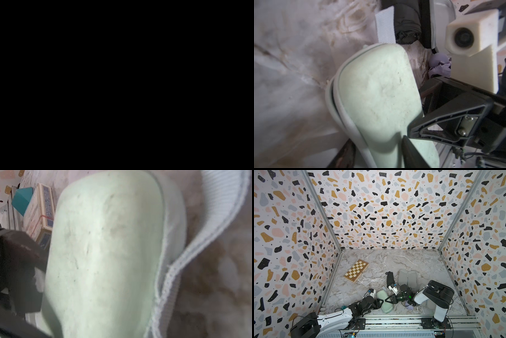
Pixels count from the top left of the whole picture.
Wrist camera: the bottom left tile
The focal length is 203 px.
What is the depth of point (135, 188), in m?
0.065
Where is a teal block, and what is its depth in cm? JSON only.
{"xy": [21, 200], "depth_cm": 34.0}
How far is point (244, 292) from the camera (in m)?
0.074
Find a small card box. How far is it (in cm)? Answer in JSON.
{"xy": [43, 211], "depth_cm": 23.5}
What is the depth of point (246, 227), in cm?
7.7
